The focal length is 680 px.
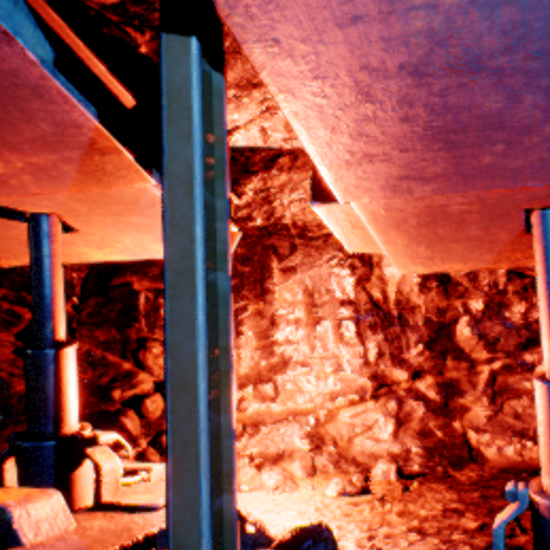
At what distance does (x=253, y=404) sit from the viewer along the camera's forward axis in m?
5.56

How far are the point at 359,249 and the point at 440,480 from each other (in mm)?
2019

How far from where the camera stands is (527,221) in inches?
118

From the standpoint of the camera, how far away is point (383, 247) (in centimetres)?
330

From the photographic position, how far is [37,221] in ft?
12.2

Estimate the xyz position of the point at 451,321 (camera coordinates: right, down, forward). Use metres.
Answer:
(1.37, 0.33, 5.18)

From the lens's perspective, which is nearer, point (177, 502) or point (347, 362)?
point (177, 502)

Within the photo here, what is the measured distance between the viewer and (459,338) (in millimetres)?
5193

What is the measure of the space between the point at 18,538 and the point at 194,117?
6.56ft

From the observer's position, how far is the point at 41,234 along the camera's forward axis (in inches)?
146

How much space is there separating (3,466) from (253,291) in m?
2.28

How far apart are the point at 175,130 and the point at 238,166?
346 centimetres

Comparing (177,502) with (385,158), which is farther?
(385,158)

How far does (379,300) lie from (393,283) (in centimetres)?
18

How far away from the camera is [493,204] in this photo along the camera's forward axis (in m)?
2.71

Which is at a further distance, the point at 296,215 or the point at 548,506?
the point at 296,215

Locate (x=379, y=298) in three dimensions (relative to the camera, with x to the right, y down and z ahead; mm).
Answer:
(824, 157, 5264)

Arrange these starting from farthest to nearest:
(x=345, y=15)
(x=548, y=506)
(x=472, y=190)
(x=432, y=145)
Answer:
(x=548, y=506) → (x=472, y=190) → (x=432, y=145) → (x=345, y=15)

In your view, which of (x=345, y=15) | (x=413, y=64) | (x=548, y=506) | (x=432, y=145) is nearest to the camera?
(x=345, y=15)

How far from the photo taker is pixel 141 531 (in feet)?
10.2

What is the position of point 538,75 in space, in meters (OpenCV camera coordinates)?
(0.76, -0.58, 1.86)

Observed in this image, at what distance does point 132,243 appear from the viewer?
407 centimetres

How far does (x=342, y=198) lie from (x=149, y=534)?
1.67 metres
